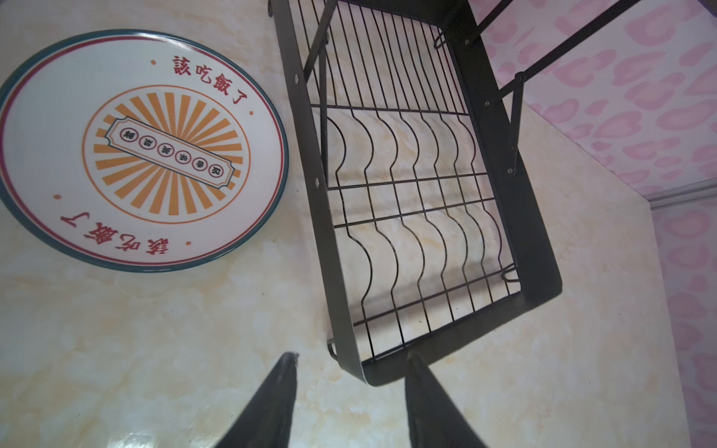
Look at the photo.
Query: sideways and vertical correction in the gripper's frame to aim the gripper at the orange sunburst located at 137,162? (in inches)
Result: 7.1 inches to the left and 1.4 inches up
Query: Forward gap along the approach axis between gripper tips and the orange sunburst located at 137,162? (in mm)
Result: Around 149 millimetres
